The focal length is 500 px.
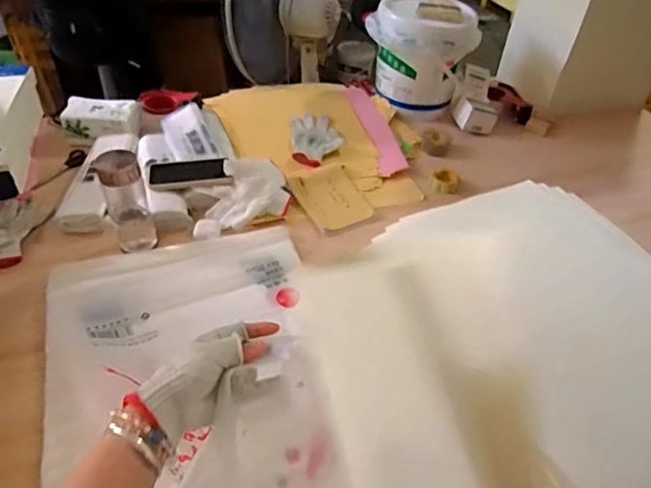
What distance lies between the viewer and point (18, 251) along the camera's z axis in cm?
89.0

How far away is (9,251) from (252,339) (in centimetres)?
60.3

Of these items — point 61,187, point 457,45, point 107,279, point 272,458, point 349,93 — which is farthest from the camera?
point 349,93

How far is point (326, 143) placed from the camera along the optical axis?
116.0 centimetres

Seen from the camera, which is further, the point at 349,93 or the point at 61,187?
the point at 349,93

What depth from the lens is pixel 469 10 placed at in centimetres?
127.0

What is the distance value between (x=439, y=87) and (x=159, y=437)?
1119mm

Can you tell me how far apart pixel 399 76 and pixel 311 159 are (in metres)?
0.370

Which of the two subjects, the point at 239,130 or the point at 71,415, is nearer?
the point at 71,415

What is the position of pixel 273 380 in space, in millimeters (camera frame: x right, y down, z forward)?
(-53, 139, 515)

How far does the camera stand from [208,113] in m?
1.192

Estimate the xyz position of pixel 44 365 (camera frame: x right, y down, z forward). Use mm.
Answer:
(-408, 176, 748)

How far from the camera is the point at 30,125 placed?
1132mm

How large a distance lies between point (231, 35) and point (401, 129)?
0.534 m

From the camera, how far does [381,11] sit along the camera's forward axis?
4.169 ft

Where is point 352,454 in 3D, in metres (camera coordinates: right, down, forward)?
(0.020, 0.153, 0.364)

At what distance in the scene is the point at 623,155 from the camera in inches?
50.61

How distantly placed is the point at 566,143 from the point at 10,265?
1281 mm

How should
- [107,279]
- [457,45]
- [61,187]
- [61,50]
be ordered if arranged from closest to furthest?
1. [107,279]
2. [61,187]
3. [457,45]
4. [61,50]

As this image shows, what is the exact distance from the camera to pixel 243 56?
144.5 centimetres

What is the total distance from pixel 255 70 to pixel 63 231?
2.551ft

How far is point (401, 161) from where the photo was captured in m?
1.166
